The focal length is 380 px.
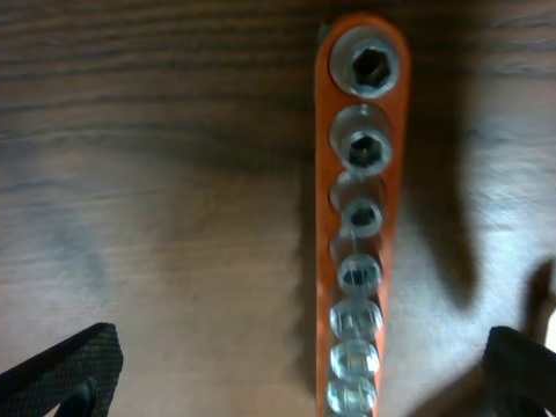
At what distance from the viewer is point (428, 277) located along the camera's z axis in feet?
0.327

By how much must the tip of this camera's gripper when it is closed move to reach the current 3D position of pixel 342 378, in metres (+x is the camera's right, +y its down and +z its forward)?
(0.011, 0.010, 0.002)

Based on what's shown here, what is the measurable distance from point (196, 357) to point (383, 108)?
9.8 centimetres

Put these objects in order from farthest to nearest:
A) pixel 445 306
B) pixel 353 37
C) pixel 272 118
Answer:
1. pixel 445 306
2. pixel 272 118
3. pixel 353 37

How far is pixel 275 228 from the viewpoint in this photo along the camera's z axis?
0.319 feet

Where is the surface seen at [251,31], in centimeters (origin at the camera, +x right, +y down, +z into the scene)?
(-0.5, -3.6, 7.6)

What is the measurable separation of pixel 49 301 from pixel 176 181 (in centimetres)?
6.2

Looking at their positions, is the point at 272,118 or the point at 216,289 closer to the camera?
the point at 272,118

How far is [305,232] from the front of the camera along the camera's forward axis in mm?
97

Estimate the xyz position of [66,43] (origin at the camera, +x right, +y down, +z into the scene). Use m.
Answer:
(-0.044, -0.035, 0.081)

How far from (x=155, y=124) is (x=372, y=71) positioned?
0.050 m

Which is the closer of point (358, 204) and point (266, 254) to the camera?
point (358, 204)

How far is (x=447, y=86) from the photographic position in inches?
3.00

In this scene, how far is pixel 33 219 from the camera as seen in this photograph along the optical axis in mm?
103

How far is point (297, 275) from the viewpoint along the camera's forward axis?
0.103m

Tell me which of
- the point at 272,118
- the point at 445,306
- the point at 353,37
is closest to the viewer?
the point at 353,37

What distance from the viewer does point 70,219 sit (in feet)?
0.335

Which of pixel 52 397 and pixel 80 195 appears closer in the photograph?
pixel 52 397

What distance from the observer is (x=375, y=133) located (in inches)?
2.60

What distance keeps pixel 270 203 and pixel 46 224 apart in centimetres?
6.1

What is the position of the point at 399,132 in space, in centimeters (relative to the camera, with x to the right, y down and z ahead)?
(2.3, -1.4, 7.0)

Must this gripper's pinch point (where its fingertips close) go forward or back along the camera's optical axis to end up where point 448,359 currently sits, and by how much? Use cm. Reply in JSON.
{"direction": "forward", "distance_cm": 1.9}

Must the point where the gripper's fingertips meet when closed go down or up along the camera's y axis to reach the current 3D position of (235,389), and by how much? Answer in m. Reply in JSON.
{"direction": "down", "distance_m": 0.028}

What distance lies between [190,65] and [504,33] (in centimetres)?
6.4

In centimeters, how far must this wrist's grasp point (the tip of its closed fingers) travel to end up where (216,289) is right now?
2.9

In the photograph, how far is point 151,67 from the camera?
0.266 feet

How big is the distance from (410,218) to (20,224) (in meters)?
0.103
